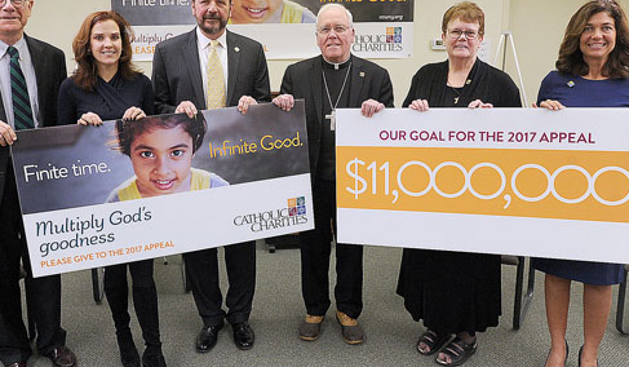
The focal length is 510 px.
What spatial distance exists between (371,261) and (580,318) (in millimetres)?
1403

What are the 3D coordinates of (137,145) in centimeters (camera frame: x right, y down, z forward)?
(-71, -15, 203)

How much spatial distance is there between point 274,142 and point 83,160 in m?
0.79

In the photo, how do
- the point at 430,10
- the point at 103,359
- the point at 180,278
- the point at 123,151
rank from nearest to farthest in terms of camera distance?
the point at 123,151 → the point at 103,359 → the point at 180,278 → the point at 430,10

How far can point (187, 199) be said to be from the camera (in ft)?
7.02

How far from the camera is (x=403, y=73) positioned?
5.08m

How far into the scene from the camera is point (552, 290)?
2240mm

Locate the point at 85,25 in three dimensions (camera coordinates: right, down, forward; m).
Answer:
(-0.91, -0.63, 2.01)

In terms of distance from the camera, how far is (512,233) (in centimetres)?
209

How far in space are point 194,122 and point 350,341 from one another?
1.34 meters

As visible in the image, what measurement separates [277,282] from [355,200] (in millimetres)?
1388

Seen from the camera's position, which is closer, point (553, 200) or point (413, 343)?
point (553, 200)

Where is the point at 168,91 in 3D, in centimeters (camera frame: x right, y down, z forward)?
(-67, -43, 234)

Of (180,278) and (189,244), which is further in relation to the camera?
(180,278)

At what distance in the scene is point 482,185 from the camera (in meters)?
2.10

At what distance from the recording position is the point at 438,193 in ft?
7.04

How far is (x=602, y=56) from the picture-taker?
79.6 inches

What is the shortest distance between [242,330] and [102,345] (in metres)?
0.73

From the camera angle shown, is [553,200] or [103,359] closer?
[553,200]

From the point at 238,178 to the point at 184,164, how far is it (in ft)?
0.80

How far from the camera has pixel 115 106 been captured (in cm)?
207

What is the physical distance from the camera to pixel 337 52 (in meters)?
2.30

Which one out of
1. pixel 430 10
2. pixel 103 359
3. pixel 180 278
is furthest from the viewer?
pixel 430 10
